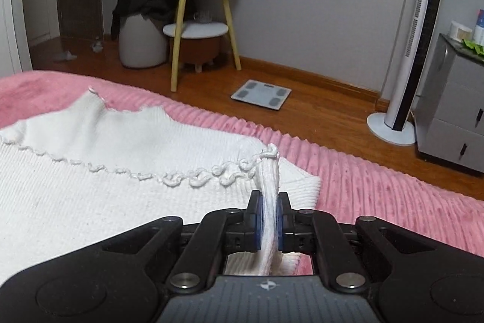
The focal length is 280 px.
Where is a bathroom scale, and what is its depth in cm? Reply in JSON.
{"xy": [261, 95], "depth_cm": 151.3}
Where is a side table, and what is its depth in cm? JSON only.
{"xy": [196, 30], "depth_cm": 149.9}
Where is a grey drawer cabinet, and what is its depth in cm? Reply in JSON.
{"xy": [471, 111], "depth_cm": 94.8}
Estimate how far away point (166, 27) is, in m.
1.510
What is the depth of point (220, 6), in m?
1.633
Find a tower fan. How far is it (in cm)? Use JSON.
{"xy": [414, 36], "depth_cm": 107.8}
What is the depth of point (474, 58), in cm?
85.5
